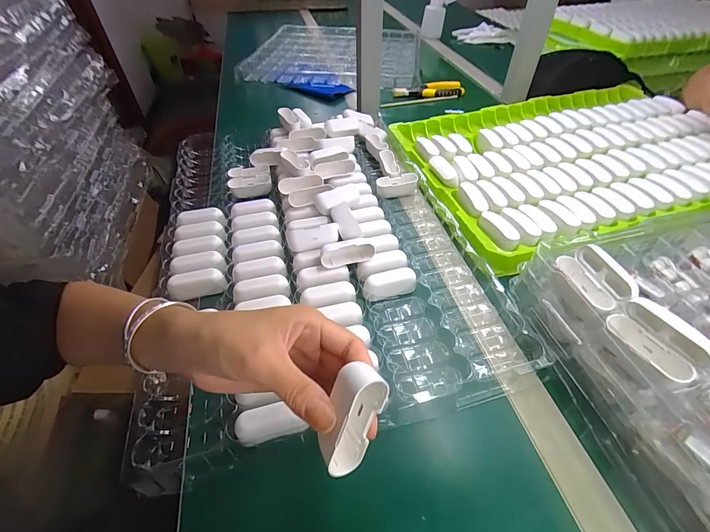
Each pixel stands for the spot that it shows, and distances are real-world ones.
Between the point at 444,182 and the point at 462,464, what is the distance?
38.6 centimetres

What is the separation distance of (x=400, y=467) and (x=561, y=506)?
0.128 m

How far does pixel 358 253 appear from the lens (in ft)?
1.366

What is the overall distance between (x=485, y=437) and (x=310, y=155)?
1.523ft

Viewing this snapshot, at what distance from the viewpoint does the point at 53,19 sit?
76.6cm

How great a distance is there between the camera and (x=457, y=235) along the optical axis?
45.5cm

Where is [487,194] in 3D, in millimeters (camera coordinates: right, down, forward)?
(189, -101, 490)

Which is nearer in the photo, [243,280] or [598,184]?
[243,280]

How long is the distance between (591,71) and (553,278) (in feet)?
2.295

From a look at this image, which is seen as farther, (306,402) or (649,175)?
(649,175)

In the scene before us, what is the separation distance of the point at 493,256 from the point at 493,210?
3.11 inches

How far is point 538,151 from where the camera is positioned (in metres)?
0.577

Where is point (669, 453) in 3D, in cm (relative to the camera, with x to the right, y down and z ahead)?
(24.4, 14.6, 26.7)

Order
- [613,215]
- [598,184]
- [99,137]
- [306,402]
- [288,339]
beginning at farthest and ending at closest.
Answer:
[99,137] > [598,184] > [613,215] > [288,339] > [306,402]

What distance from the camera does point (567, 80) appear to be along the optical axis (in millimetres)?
764

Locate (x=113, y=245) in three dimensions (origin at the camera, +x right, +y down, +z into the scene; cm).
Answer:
(-61.5, -5.2, 87.7)

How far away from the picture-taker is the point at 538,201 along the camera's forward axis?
0.492 m

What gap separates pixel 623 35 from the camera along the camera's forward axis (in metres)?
0.829

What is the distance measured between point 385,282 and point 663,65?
1.030 metres

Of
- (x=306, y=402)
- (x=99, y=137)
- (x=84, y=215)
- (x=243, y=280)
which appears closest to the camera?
(x=306, y=402)

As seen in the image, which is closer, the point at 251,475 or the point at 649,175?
the point at 251,475

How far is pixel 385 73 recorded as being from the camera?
0.884 m

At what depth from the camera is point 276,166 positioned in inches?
22.26
